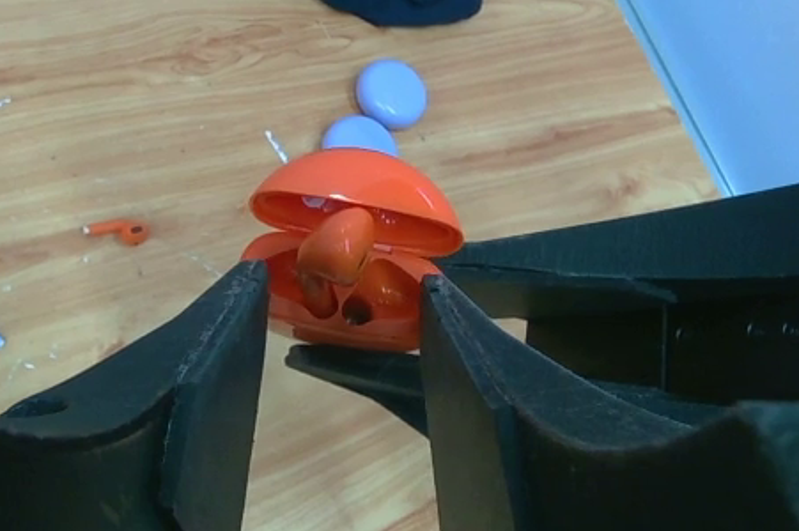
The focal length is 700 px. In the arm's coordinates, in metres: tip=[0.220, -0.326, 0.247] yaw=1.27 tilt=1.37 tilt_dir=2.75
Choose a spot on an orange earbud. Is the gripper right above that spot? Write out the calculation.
Orange earbud: pixel (131, 230)
Going straight down, the gripper lands at: (338, 286)
Gap right in the image ≈ -0.028 m
Gap up in the image ≈ 0.099 m
Image right, in the arm's axes = (cos(yaw), sin(yaw)) = (cos(1.27), sin(1.27)) = (0.296, 0.955)
Image up, in the arm's axes = (-sin(yaw), cos(yaw)) = (-0.955, 0.296)
Move = gap right * image right + gap up * image up = -0.028 * (0.296, 0.955) + 0.099 * (-0.955, 0.296) = (-0.103, 0.003) m
Target = tip + move = (0.220, -0.326) + (-0.103, 0.003) = (0.117, -0.323) m
Distance to move = sqrt((-0.103)^2 + 0.003^2) = 0.103 m
Lined up (within 0.02 m)? 0.103 >= 0.02, so no
